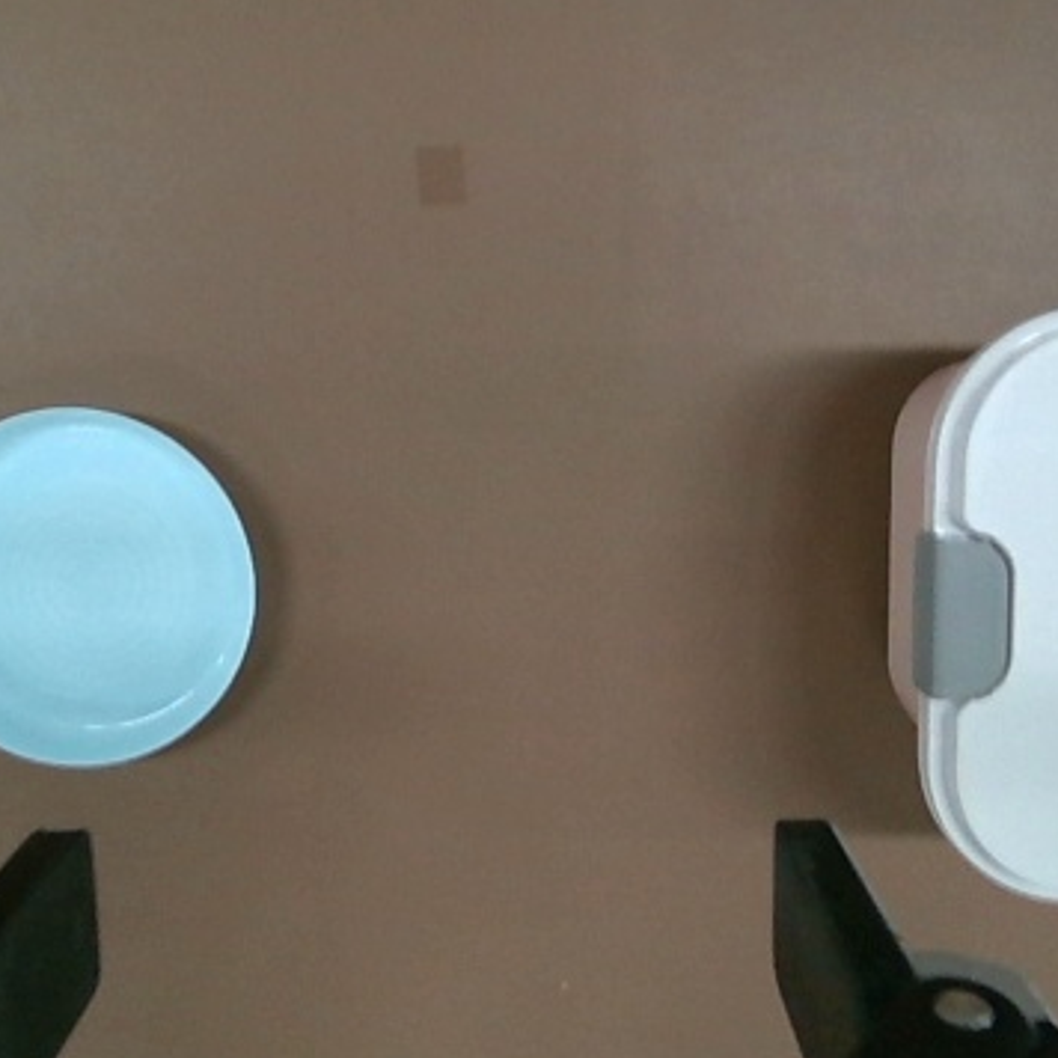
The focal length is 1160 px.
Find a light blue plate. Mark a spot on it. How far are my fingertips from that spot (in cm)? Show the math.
Where the fingertips would meet: pixel (442, 849), depth ≈ 16.4 cm
Light blue plate: pixel (72, 586), depth ≈ 60.4 cm
Forward = object depth − fingertip depth = 60.4 − 16.4 = 44.0 cm
Right of the fingertips ≈ -22.2 cm
Down from the fingertips ≈ 2.9 cm
Total distance = √(forward² + right² + down²) = √(44.0² + (-22.2)² + 2.9²) = 49.4 cm
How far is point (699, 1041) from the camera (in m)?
0.621
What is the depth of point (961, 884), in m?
0.612
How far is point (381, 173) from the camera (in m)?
0.589
